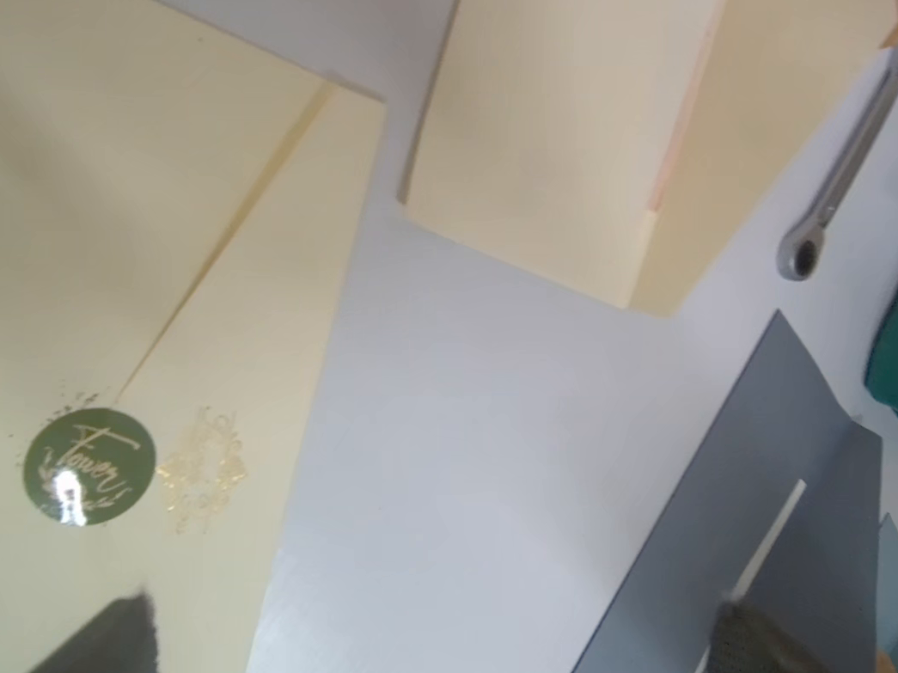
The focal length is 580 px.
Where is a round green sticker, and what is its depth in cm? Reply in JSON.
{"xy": [89, 466], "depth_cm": 15.5}
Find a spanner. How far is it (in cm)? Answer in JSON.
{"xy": [806, 240], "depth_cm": 27.6}
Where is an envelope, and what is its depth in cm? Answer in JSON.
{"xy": [113, 175], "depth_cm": 14.6}
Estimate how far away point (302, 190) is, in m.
0.168
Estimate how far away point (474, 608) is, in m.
0.227
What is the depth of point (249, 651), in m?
0.186
